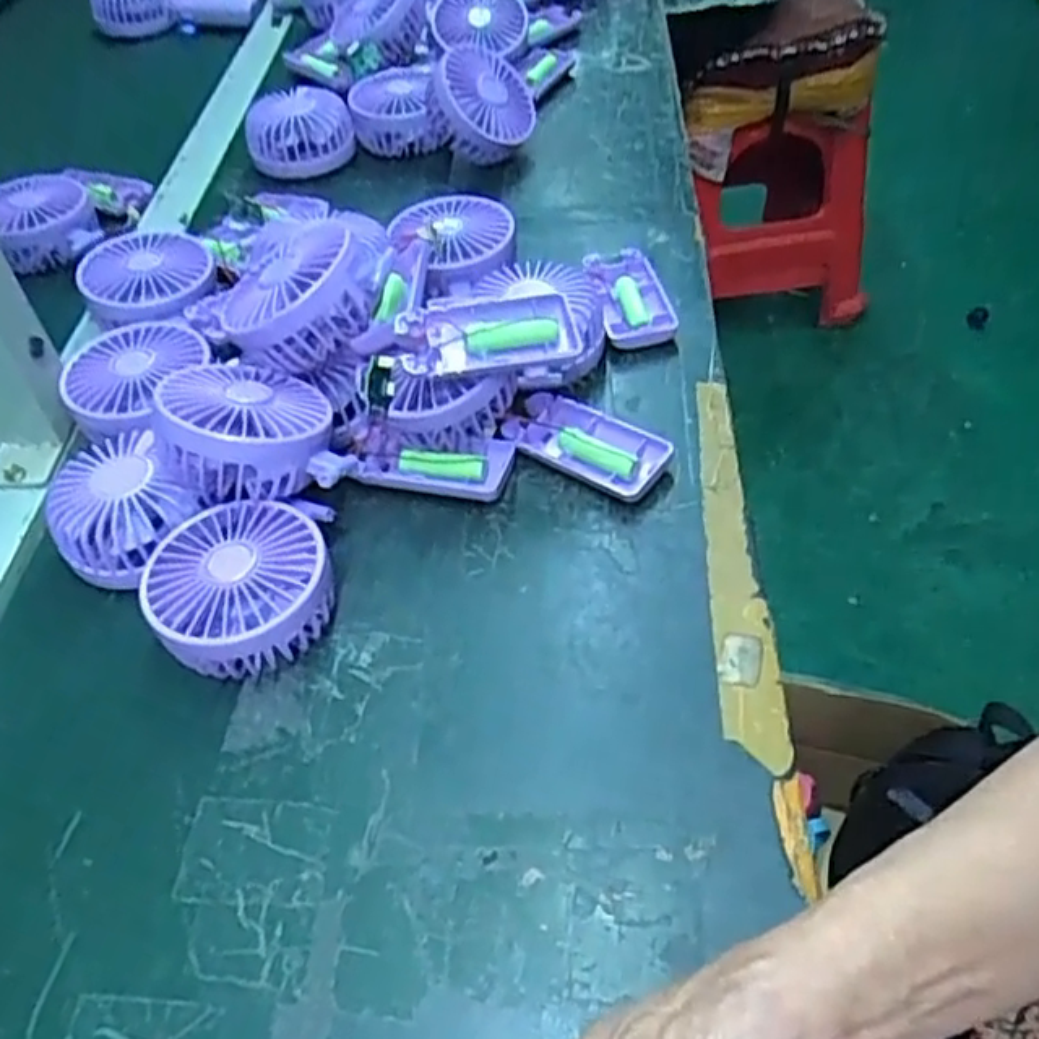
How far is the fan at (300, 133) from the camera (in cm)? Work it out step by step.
Opposite edges: (244, 132), (354, 132)
Actual size ≈ 9.4 cm
Size in the image = 354 - 244 = 110 px
Focal length ≈ 920 px
Depth = focal length * actual size / size in the image = 920 * 9.4 / 110 = 78.6 cm
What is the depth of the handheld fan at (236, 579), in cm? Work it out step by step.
Opposite edges: (138, 590), (335, 590)
Actual size ≈ 9.6 cm
Size in the image = 335 - 138 = 197 px
Depth = focal length * actual size / size in the image = 920 * 9.6 / 197 = 44.8 cm
